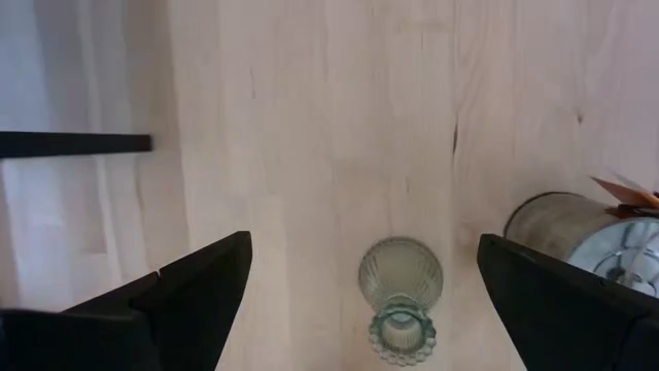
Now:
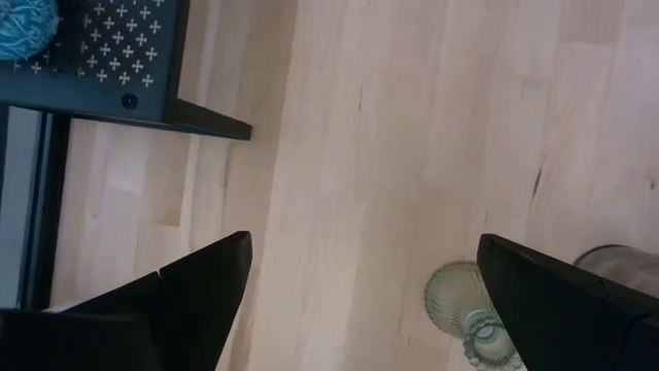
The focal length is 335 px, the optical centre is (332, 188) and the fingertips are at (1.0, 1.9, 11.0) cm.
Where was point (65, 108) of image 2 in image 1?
out of view
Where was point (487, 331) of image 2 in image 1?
[399, 318]
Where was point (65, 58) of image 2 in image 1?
out of view
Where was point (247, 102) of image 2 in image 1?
[141, 113]
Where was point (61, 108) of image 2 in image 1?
out of view
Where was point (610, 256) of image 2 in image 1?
[538, 208]
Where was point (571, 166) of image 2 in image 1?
[489, 113]
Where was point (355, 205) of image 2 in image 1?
[269, 201]
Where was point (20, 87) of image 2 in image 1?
out of view
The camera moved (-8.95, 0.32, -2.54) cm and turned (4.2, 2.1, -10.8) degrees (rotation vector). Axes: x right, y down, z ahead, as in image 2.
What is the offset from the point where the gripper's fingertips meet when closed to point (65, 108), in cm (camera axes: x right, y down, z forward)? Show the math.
Match in image 1: out of view, so can't triangulate
Depth ≈ 20.8 cm
Right of the camera ≈ -16.8 cm
Down from the camera ≈ -5.1 cm
From the fingertips = (right, down, depth) - fingertips = (-16.8, -5.1, 20.8) - (1.0, 1.9, 11.0) = (-17.8, -7.0, 9.8) cm
Between the fingers? no
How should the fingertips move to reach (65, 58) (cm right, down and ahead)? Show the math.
Match in image 1: out of view, so can't triangulate
Depth ≈ 20.7 cm
Right of the camera ≈ -16.8 cm
Down from the camera ≈ -8.2 cm
From the fingertips = (right, down, depth) - fingertips = (-16.8, -8.2, 20.7) - (1.0, 1.9, 11.0) = (-17.8, -10.1, 9.7) cm
Between the fingers? no
